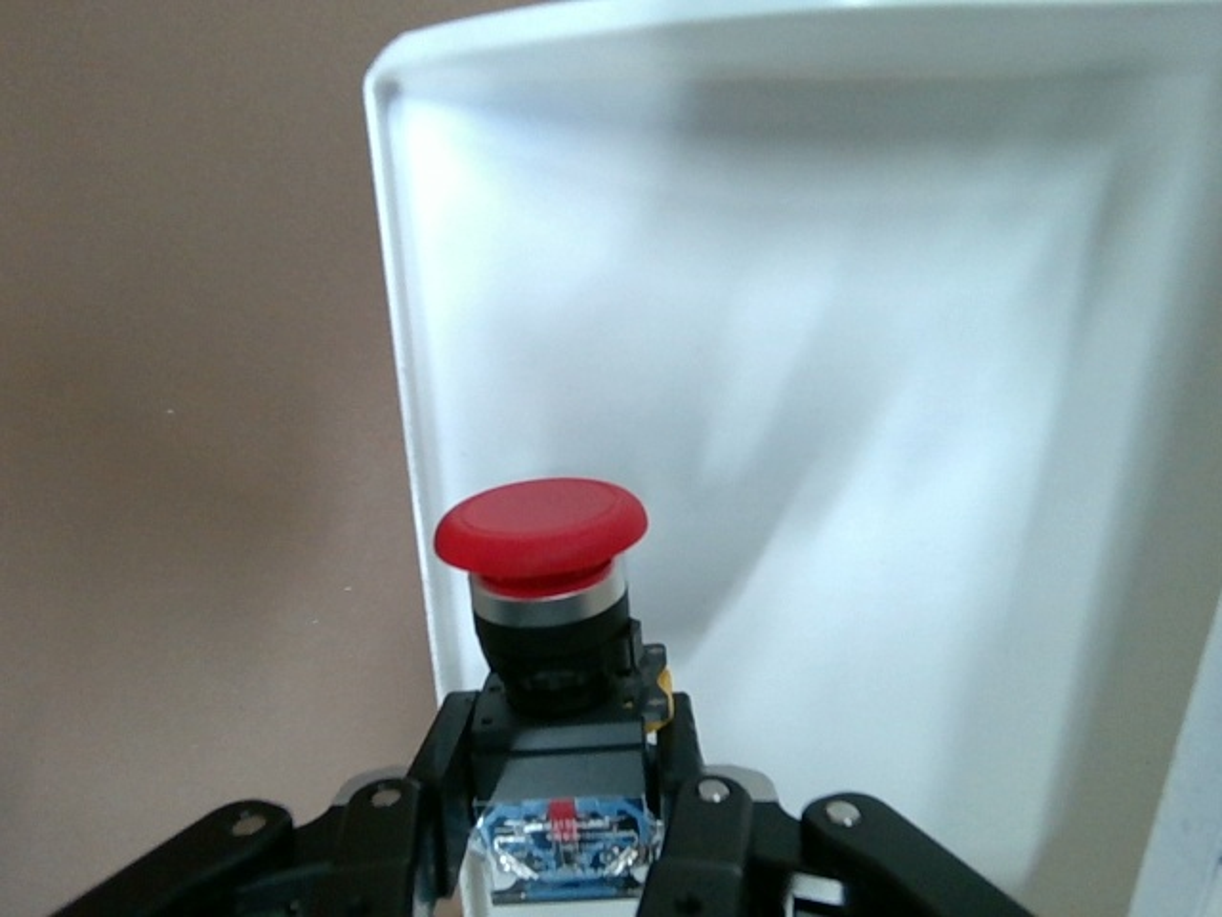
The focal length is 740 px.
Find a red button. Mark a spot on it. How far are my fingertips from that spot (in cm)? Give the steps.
Where the fingertips would meet: pixel (566, 730), depth ≈ 16.4 cm
Red button: pixel (545, 535), depth ≈ 13.8 cm
Ahead = object depth - fingertip depth = 13.8 - 16.4 = -2.6 cm
Right of the fingertips ≈ -0.2 cm
Down from the fingertips ≈ -4.6 cm
Distance = √(ahead² + right² + down²) = √((-2.6)² + (-0.2)² + (-4.6)²) = 5.3 cm
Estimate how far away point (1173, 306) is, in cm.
23.1
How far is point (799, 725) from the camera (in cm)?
28.9
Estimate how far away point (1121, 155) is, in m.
0.220
